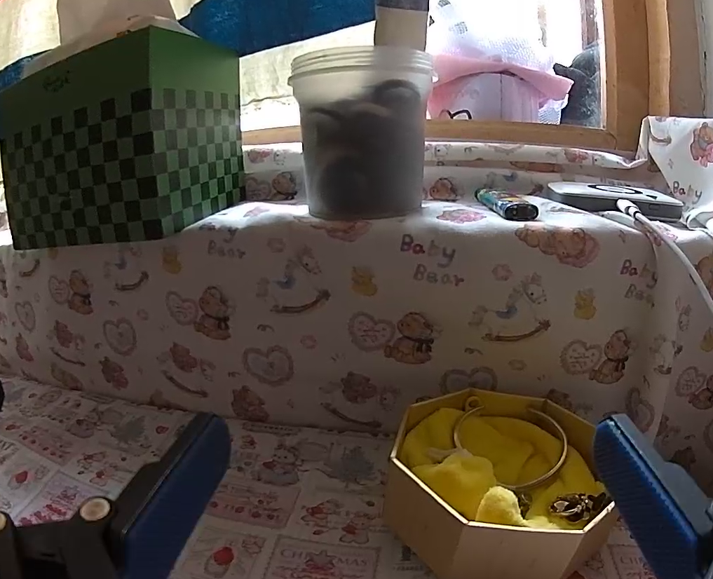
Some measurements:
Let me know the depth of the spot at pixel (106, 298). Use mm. Roughly 300 mm
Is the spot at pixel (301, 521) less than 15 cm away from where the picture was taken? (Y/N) N
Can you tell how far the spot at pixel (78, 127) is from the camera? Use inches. Roughly 9.0 in
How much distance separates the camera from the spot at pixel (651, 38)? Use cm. Roughly 28.6 cm
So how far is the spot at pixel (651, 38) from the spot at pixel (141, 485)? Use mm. Roughly 475 mm
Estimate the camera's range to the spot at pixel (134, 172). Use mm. Roughly 235 mm
